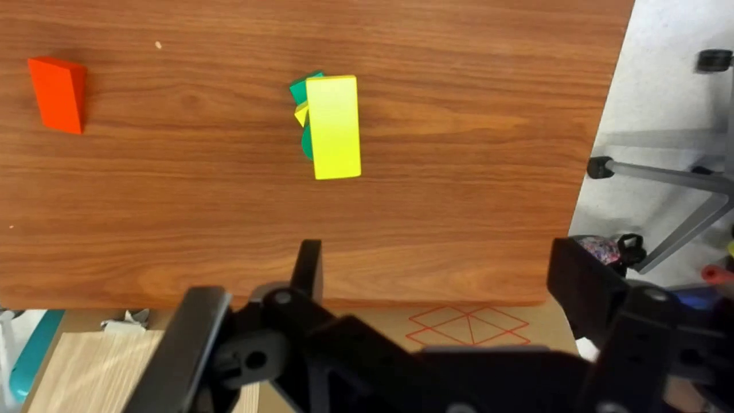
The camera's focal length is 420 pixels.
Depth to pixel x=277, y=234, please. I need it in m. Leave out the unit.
0.419
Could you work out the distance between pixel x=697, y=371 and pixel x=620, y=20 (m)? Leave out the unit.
0.342
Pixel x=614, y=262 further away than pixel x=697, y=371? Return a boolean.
true
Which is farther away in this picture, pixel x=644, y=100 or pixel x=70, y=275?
pixel x=644, y=100
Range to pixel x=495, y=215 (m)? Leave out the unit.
0.427
